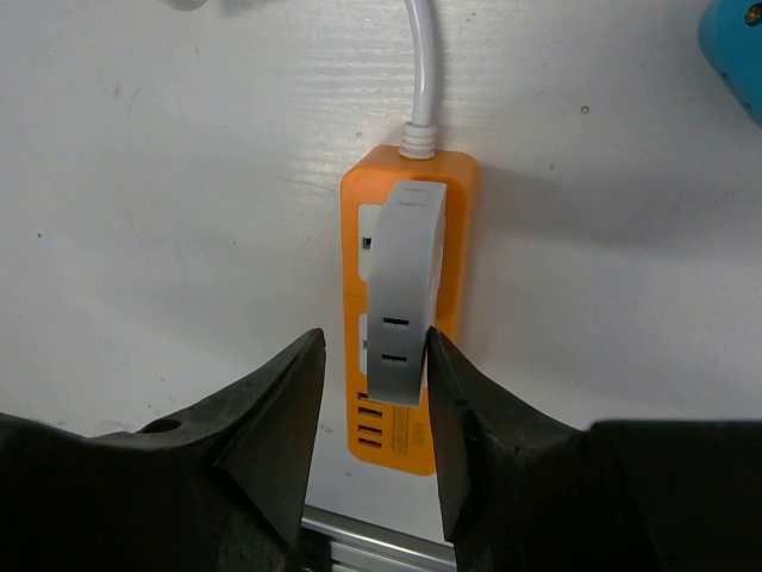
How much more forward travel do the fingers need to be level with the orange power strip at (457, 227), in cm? That'd be 4.2 cm.
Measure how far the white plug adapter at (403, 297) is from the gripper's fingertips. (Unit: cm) I estimate 2.2 cm.
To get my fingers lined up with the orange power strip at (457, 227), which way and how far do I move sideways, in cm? That's 2.9 cm right.
